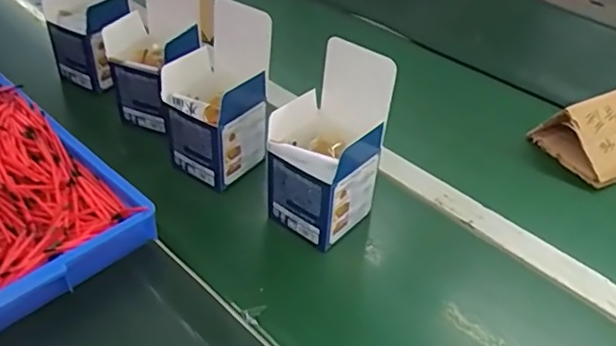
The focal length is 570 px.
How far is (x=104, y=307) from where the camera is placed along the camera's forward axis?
1.738 ft

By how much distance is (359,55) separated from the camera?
0.54 meters

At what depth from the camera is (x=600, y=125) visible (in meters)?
0.69

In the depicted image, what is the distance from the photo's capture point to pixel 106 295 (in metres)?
0.53

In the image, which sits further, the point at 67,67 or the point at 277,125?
the point at 67,67

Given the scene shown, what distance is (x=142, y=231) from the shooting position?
1.818 feet

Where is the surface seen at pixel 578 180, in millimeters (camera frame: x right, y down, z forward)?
(336, 10, 713)

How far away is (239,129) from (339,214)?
0.14 meters

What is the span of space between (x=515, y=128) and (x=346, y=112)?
23.49 inches

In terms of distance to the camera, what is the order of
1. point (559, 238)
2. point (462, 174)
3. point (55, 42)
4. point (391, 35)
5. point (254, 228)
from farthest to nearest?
point (462, 174) > point (391, 35) > point (559, 238) > point (55, 42) > point (254, 228)

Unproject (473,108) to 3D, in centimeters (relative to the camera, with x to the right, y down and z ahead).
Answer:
(30.1, -11.7, 104.5)

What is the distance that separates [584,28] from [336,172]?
0.68m

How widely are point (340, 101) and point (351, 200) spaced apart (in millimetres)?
100

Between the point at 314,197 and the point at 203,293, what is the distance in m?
0.14

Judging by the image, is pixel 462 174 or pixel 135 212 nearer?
pixel 135 212

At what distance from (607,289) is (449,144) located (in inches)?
21.91

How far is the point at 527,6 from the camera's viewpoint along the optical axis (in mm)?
996

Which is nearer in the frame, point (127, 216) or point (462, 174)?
point (127, 216)

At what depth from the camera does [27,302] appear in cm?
48.3

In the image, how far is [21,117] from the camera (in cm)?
61.0

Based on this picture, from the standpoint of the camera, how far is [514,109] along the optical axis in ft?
3.40

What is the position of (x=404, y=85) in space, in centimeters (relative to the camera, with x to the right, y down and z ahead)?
(17.3, -15.6, 102.3)

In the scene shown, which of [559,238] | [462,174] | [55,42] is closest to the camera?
[55,42]
